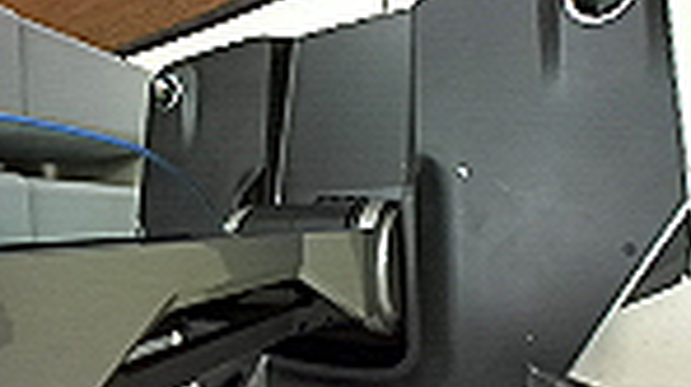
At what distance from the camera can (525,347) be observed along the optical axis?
0.37 meters

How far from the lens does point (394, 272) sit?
363 millimetres

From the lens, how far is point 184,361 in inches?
7.93

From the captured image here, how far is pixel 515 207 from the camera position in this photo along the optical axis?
0.39 metres

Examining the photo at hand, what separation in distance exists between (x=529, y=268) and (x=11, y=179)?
0.72 metres

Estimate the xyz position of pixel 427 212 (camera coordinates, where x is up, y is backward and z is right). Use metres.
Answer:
(-0.018, -0.414, 0.080)

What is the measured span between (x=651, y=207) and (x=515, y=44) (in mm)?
189

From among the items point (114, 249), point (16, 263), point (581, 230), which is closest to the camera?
point (16, 263)

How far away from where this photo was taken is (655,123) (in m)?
0.36

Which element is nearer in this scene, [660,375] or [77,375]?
[77,375]

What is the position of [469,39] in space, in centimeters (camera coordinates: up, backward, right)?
(15.5, -42.8, 12.4)

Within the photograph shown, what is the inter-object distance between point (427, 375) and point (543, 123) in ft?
0.85

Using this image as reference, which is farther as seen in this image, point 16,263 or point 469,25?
point 469,25

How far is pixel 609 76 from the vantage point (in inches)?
14.86

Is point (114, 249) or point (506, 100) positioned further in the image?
point (506, 100)

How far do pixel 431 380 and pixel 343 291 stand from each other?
0.15 metres

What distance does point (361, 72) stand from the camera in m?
0.51

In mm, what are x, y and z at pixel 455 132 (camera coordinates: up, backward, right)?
(60, -419, 108)

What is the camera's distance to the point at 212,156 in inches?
22.14

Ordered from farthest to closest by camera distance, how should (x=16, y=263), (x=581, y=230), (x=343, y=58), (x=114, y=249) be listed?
(x=343, y=58)
(x=581, y=230)
(x=114, y=249)
(x=16, y=263)

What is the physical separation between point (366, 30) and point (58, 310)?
46.1 cm

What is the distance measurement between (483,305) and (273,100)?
35.1cm

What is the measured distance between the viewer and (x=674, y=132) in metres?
0.35
